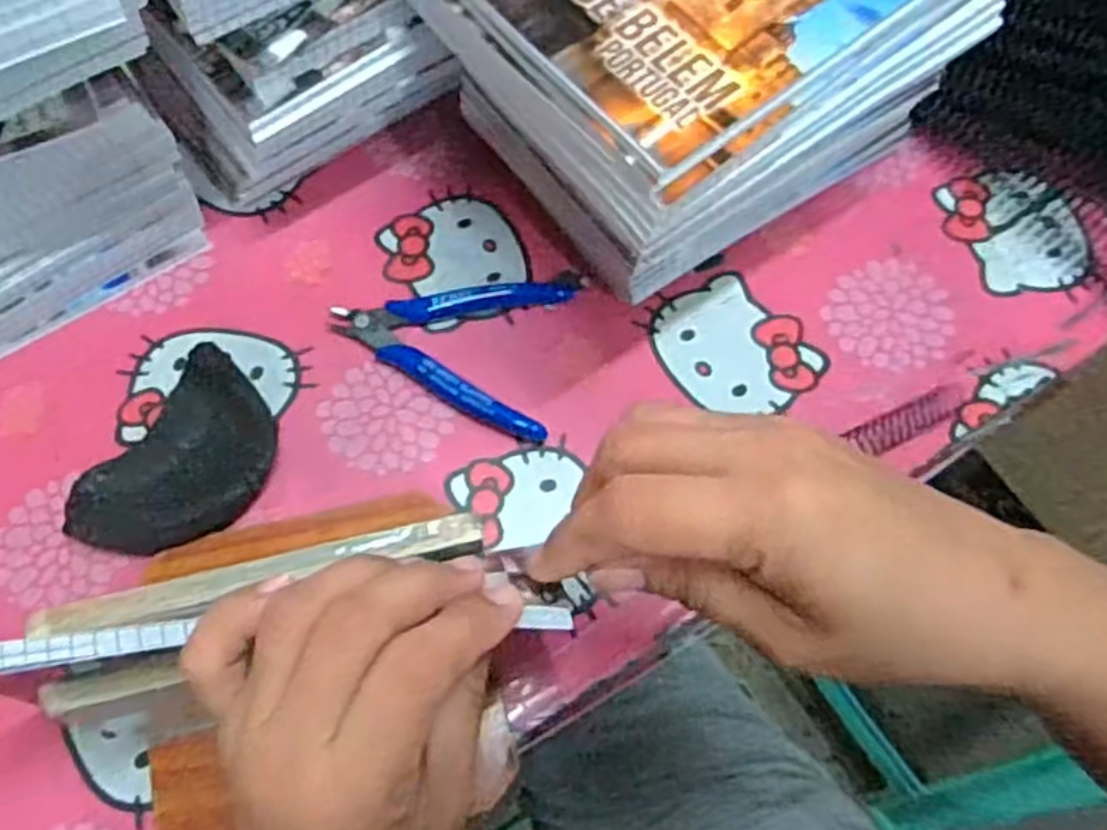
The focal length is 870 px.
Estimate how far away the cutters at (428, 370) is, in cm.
44.8
